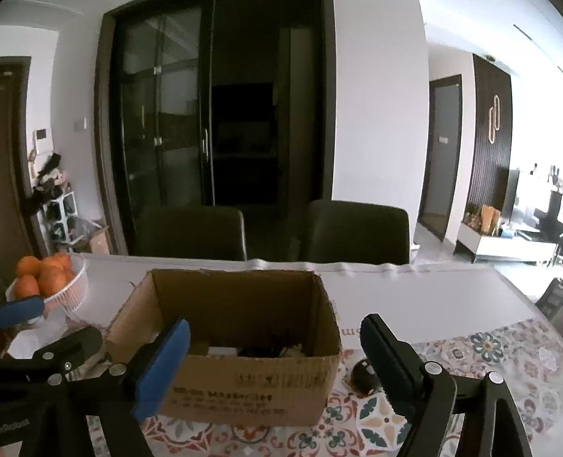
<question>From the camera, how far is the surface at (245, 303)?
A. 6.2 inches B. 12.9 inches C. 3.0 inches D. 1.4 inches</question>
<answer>B</answer>
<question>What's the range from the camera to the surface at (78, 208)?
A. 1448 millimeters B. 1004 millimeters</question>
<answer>A</answer>
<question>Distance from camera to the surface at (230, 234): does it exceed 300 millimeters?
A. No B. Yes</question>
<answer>B</answer>
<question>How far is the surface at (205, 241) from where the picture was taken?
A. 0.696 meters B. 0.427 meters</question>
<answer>A</answer>
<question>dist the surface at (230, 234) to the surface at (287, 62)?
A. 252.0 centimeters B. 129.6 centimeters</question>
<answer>B</answer>
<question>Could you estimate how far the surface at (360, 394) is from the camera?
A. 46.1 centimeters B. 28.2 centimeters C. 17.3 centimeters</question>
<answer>B</answer>
